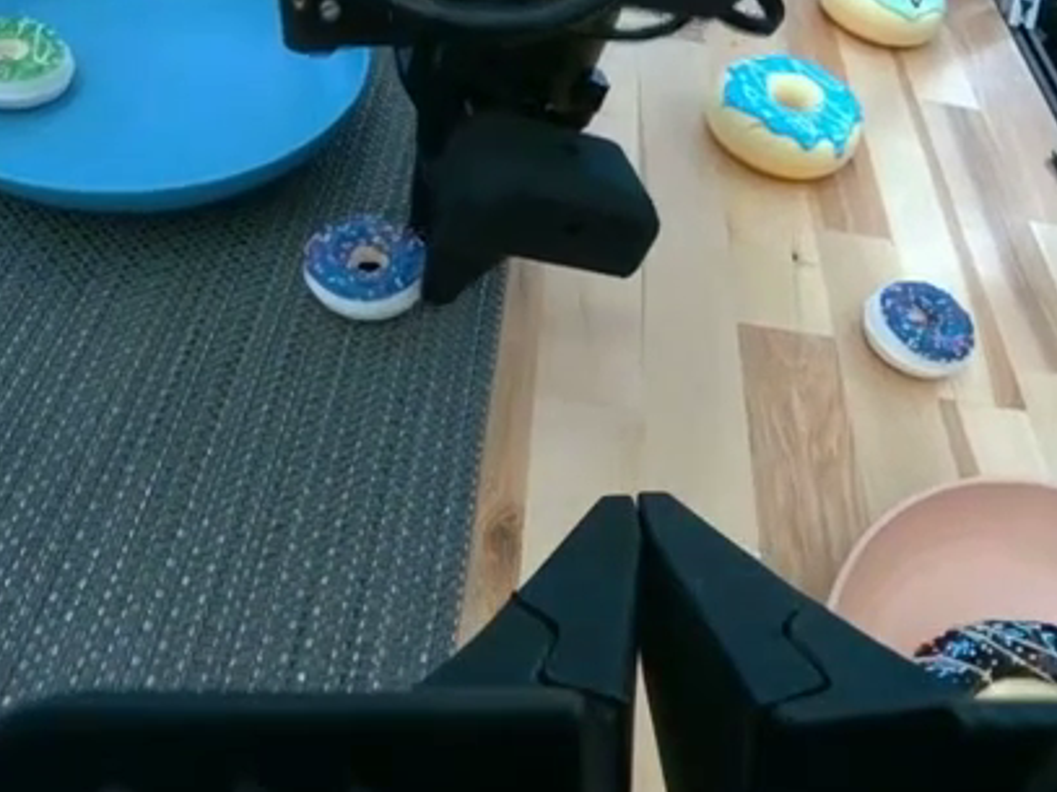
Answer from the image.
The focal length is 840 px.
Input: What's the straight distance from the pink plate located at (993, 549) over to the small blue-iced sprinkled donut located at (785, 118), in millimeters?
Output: approximately 236 millimeters
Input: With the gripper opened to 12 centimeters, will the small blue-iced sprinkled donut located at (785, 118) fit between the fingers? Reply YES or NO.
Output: YES
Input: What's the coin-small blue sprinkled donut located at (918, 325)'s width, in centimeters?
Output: approximately 4.8 centimeters
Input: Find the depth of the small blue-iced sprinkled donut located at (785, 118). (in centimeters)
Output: approximately 43.2 centimeters
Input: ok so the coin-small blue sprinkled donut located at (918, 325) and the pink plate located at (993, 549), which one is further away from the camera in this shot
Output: the coin-small blue sprinkled donut
